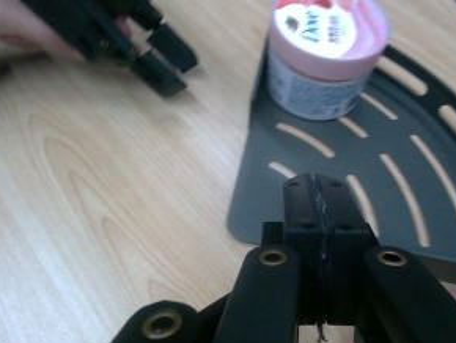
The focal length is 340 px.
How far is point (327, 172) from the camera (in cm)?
28.4
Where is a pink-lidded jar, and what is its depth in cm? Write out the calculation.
Pixel: (327, 33)
Endpoints: (269, 60), (376, 60)
Size in the image = 376 - 269 = 107 px
Real size ≈ 8.4 cm
Depth = focal length * real size / size in the image = 340 * 8.4 / 107 = 26.7 cm
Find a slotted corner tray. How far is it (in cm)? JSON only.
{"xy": [401, 147], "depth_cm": 30.5}
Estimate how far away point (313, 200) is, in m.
0.109
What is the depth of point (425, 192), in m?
0.285
